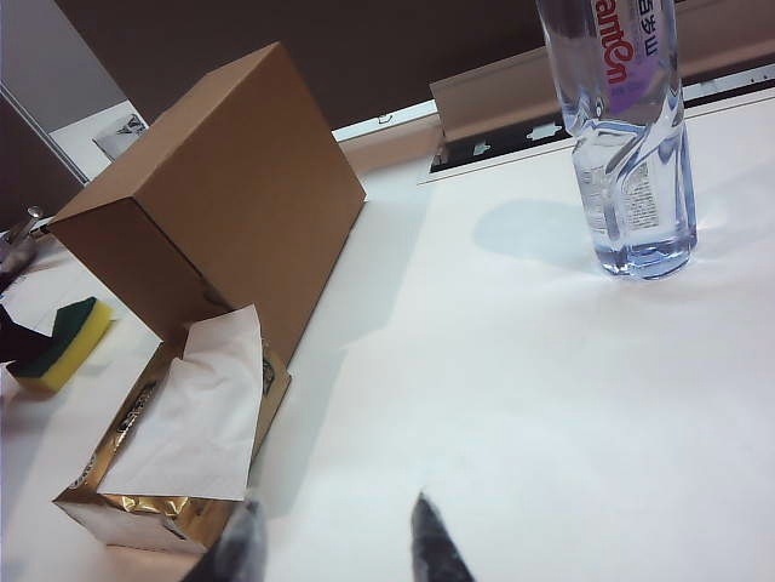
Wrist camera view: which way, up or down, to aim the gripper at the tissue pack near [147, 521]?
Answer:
down
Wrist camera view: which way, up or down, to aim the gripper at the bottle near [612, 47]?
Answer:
up
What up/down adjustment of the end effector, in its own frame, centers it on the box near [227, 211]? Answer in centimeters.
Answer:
down 7.7 cm
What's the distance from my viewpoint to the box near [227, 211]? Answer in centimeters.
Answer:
39.5 cm
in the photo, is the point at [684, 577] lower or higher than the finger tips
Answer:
lower
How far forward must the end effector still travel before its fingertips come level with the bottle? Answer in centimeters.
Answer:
22.3 cm
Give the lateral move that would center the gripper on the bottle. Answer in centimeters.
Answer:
right 10.7 cm
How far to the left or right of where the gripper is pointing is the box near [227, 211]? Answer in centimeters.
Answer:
left 11.7 cm
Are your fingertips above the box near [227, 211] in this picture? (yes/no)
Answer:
no
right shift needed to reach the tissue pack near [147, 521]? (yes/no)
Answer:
no
